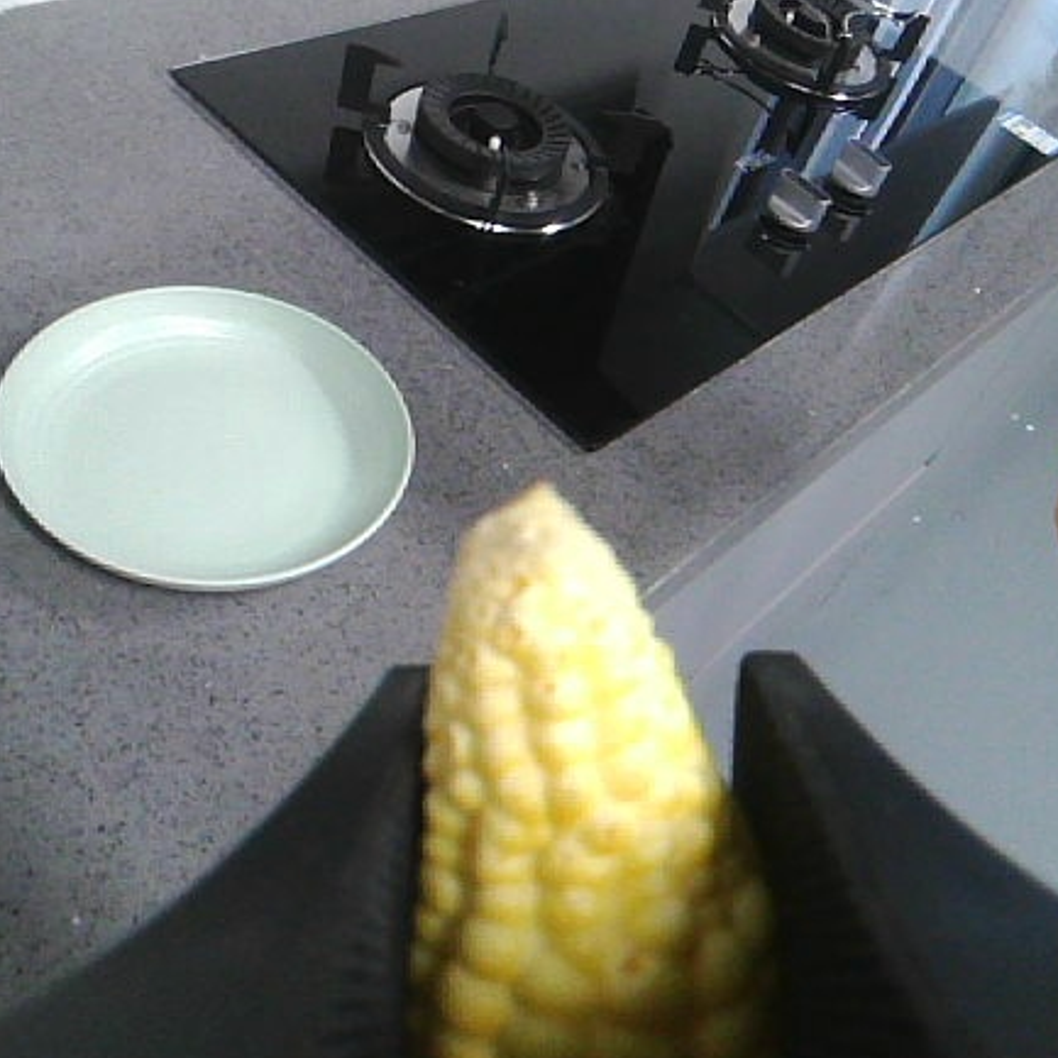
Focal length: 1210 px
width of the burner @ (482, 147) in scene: 161 mm
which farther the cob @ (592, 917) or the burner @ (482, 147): the burner
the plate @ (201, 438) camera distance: 611 mm
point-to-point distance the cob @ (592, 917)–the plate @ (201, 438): 565 mm
